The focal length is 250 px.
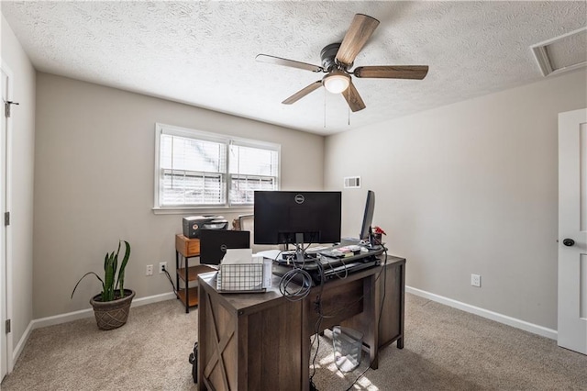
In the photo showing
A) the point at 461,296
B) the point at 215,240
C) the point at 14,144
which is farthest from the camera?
the point at 461,296

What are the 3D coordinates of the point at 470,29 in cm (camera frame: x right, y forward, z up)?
(121, 173, 114)

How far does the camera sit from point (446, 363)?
1.96 meters

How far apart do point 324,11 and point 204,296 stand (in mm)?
1946

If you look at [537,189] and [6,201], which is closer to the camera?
[6,201]

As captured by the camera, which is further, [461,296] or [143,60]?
[461,296]

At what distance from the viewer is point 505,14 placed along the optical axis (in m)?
1.58

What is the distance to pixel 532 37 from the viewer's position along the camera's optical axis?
1.79 m

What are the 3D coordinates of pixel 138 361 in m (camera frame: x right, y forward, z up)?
(-1.20, 1.95, -1.28)

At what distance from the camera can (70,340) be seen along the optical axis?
221 centimetres

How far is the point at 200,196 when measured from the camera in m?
3.39

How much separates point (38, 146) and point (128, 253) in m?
1.31

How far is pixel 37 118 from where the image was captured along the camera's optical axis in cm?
239

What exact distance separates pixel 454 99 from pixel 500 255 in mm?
1797

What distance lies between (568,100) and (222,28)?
121 inches

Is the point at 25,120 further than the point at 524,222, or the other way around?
the point at 524,222

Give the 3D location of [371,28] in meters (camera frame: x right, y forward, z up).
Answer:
(0.44, 1.44, 0.95)

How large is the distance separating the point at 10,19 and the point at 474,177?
425 cm

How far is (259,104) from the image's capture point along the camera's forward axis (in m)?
3.17

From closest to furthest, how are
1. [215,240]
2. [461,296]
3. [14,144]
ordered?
1. [215,240]
2. [14,144]
3. [461,296]

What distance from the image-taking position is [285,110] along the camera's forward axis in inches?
134

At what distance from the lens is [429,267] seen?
3.23 metres

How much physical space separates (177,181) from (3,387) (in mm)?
2158
